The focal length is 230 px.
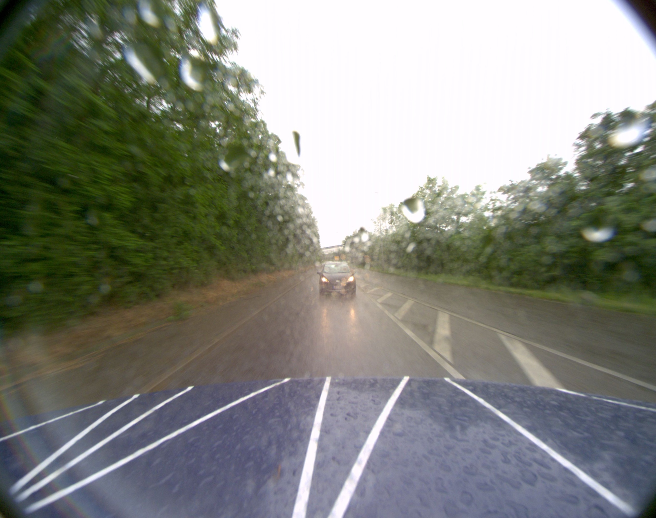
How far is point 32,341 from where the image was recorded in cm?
399

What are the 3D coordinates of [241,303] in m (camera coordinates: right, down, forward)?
(-3.68, 1.74, 9.59)

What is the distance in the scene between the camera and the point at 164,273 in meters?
6.75

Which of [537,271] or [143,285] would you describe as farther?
[537,271]

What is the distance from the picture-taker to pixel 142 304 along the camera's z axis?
6.21m

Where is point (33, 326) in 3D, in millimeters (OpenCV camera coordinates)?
(-4997, 1088, 3887)

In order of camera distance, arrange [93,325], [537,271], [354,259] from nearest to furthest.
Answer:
1. [93,325]
2. [537,271]
3. [354,259]

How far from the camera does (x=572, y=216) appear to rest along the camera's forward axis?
986 centimetres

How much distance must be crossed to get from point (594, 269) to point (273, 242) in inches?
792

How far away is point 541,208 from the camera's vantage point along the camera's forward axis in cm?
1043

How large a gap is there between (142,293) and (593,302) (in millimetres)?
13849

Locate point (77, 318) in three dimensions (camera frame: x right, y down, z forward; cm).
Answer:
(-509, 114, 466)

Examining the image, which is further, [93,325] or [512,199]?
[512,199]

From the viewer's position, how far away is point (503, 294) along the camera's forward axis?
32.4 feet

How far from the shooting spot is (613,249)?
295 inches

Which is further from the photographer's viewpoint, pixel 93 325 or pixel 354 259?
pixel 354 259

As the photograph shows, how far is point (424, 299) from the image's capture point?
9.15 metres

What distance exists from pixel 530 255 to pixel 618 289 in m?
2.82

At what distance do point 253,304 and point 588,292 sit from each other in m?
12.5

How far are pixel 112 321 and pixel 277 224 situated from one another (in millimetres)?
21668

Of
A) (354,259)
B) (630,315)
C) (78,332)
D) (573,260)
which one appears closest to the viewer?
(78,332)

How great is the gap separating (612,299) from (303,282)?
15.2 metres

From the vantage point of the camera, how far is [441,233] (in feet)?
62.5
